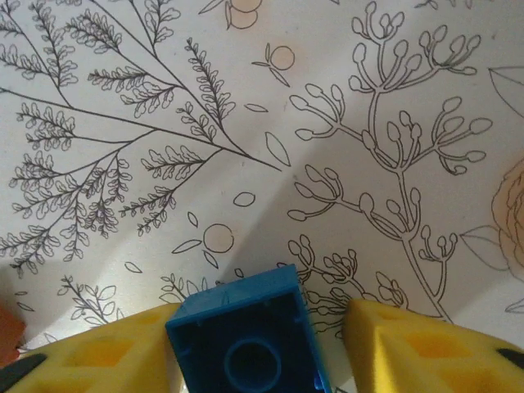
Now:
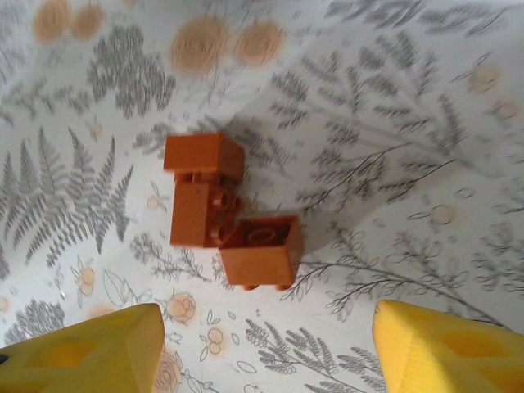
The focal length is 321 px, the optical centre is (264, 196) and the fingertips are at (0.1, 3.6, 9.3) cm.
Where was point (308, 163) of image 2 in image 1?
[5, 186]
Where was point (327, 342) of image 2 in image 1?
out of view
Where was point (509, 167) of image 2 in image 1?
[299, 148]
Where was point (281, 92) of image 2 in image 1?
out of view
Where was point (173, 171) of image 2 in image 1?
out of view
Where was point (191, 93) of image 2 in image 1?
out of view
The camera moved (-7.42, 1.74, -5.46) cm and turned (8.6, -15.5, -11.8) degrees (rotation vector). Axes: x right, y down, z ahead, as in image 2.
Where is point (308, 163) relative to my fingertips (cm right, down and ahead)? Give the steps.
Match in image 1: (5, 186)
Lens distortion: small
Corrected for the turn = (5, 186) rotated by (-8.6, 15.5, 11.8) degrees = (127, 195)
Parallax in x = 127 - 308 = -181 px
Pixels from centre = 127 - 264 = -137 px
Depth = (focal length × move right - pixels from centre × move ahead) / parallax = (321 × (-7.42) - (-137) × (-5.46)) / (-181) = (-2381.82 - 748.02) / (-181) = -3129.84 / (-181) = 17.3 cm
Right of the camera = (x - centre x) × depth / focal length = (308 - 264) × 17.3 / 321 = 2.4 cm
Down from the camera = (y - centre y) × depth / focal length = (163 - 196) × 17.3 / 321 = -1.8 cm
Offset = (right, down, depth) - fingertips = (2.4, -1.8, 17.3) - (0.1, 3.6, 9.3) = (2.3, -5.4, 8.0) cm
Would closing now pinch that exact spot? no
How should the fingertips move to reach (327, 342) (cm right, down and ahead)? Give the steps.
Match in image 1: out of view, so can't triangulate
Depth ≈ 15.5 cm
Right of the camera = (x - centre x) × depth / focal length = (327 - 264) × 15.5 / 321 = 3.0 cm
Down from the camera = (y - centre y) × depth / focal length = (342 - 196) × 15.5 / 321 = 7.0 cm
Offset = (right, down, depth) - fingertips = (3.0, 7.0, 15.5) - (0.1, 3.6, 9.3) = (2.9, 3.4, 6.2) cm
Would closing now pinch that exact spot? no
